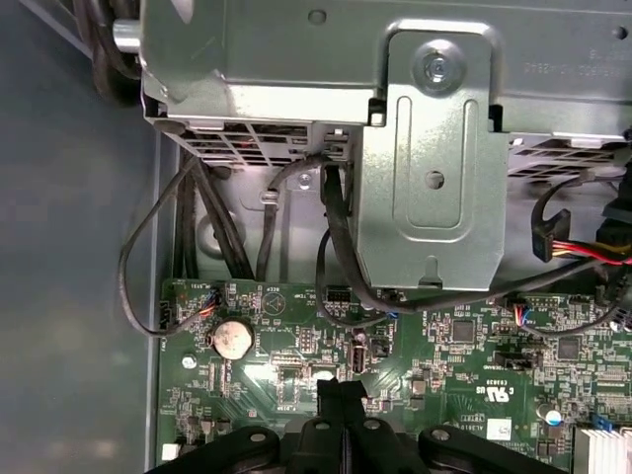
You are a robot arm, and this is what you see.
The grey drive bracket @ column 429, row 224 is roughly 2 inches across.
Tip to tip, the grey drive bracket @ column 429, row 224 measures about 3 inches.
